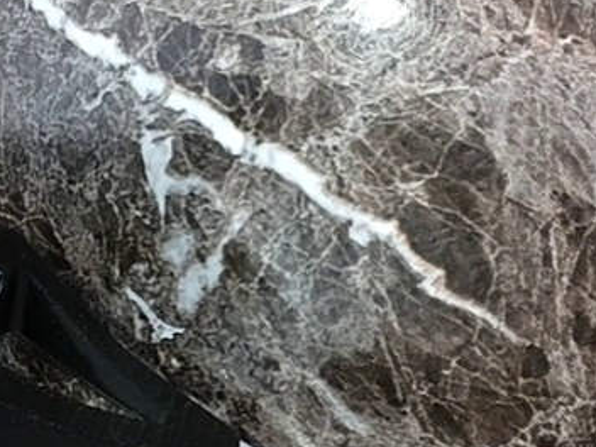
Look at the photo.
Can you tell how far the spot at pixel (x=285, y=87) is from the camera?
12.1 centimeters
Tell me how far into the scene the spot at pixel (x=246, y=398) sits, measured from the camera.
12.3 centimeters
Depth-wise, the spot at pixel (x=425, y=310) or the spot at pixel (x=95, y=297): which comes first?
the spot at pixel (x=425, y=310)
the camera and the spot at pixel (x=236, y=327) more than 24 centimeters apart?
nope
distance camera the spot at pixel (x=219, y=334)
12.6 centimeters
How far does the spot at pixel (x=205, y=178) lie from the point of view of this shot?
12.7 centimeters
